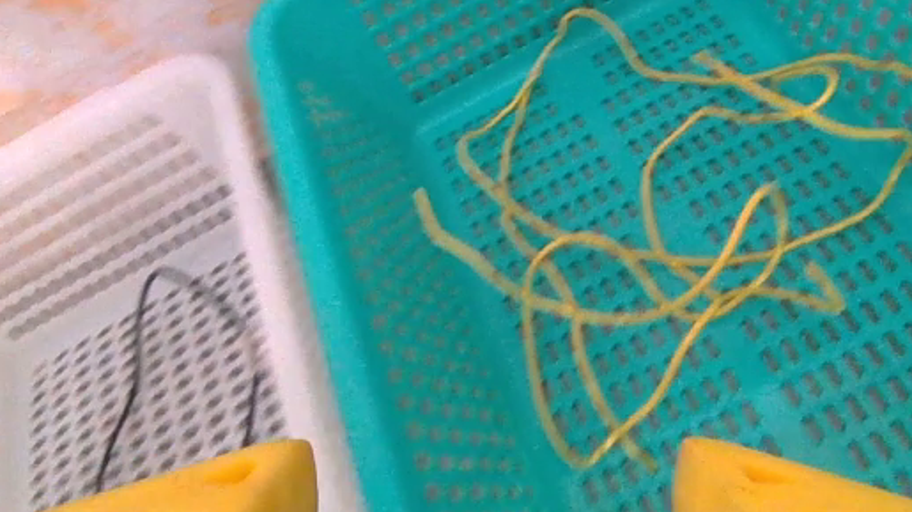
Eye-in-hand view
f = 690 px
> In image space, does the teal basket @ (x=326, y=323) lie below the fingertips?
No.
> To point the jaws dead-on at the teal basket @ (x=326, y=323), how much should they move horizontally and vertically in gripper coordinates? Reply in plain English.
In gripper coordinates, pointing the fingers straight at the teal basket @ (x=326, y=323) calls for a shift of 58 mm left and 67 mm down.
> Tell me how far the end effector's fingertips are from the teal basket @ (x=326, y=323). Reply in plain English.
The gap from the gripper tips to the teal basket @ (x=326, y=323) is around 156 mm.
